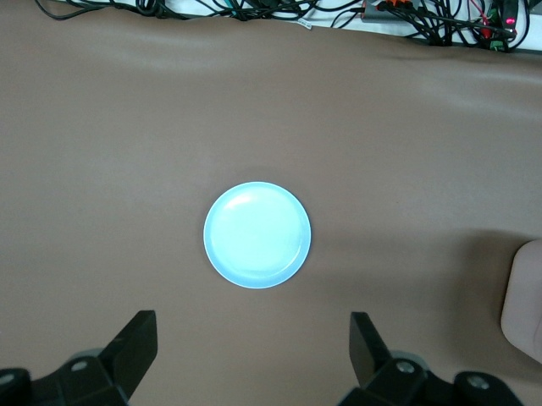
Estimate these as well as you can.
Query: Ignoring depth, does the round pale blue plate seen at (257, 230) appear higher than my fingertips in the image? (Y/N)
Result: Y.
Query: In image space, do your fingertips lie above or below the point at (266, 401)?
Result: Above.
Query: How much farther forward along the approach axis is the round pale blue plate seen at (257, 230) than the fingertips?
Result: 0.415 m.
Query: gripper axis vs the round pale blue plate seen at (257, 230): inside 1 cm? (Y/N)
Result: N.
